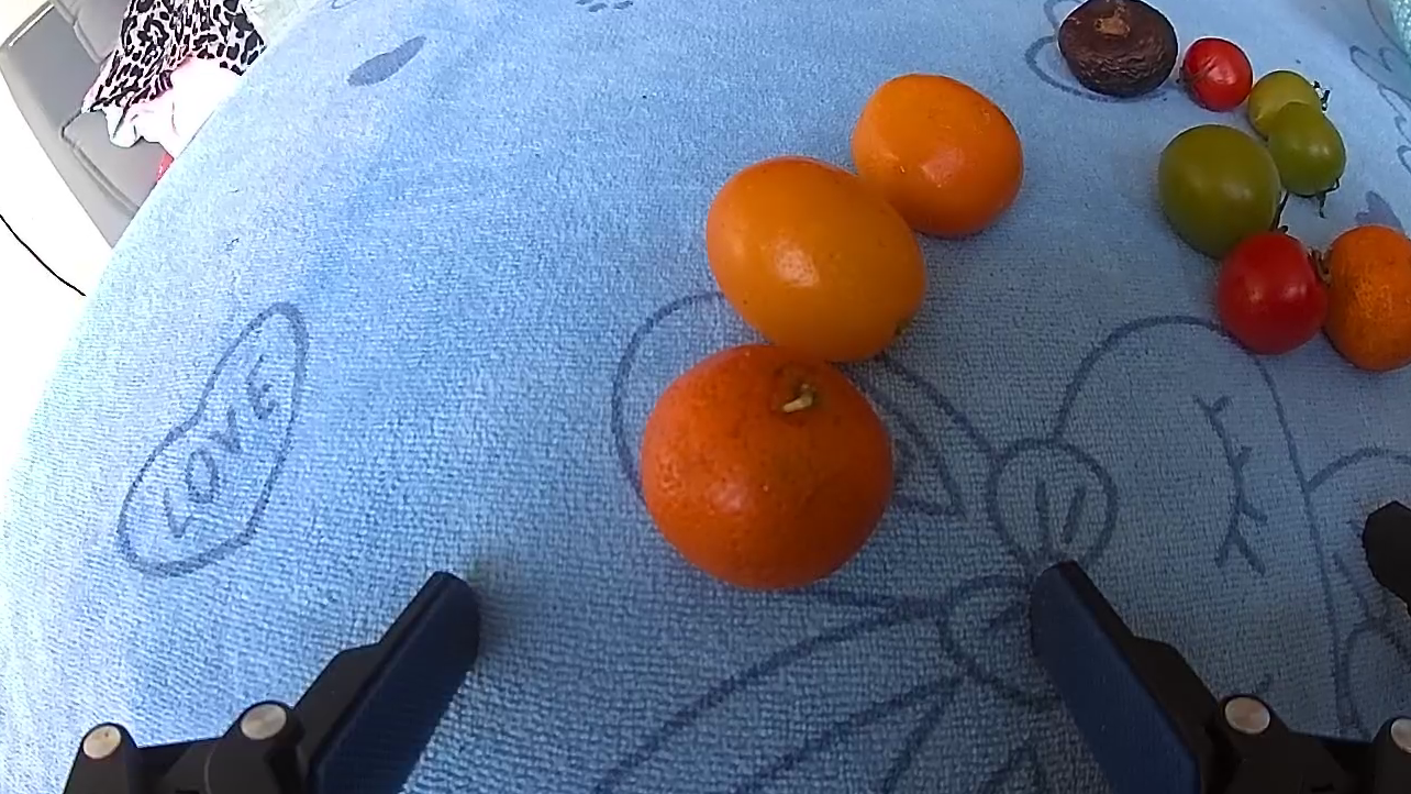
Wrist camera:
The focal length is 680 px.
(1) If the red tomato at pixel (1269,287) slides right in the image, does the sideways gap between it and the orange at pixel (763,455) get smaller?
(A) no (B) yes
Solution: A
(2) Suppose a caption reads 'the red tomato at pixel (1269,287) appears on the right side of the orange at pixel (763,455)'. Is the caption in error?
(A) no (B) yes
Solution: A
